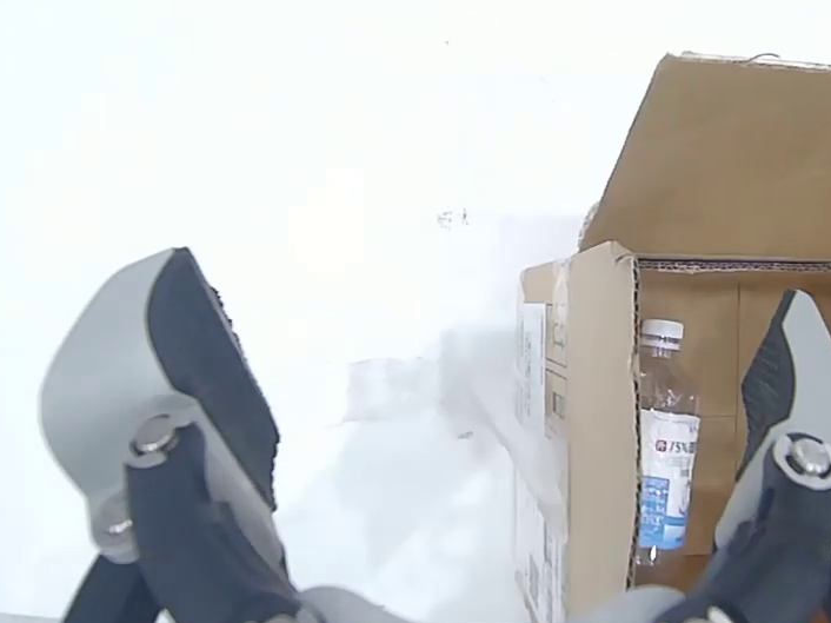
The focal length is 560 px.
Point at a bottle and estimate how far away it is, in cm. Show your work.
Pixel: (669, 403)
Edge pixels: (666, 552), (671, 320)
Apparent span = √((671 − 666)² + (552 − 320)²) = 232 px
True span ≈ 16.0 cm
Depth = focal length × true span / apparent span = 560 × 16.0 / 232 = 38.6 cm
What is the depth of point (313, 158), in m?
0.426
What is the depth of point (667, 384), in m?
0.411
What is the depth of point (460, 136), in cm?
44.4
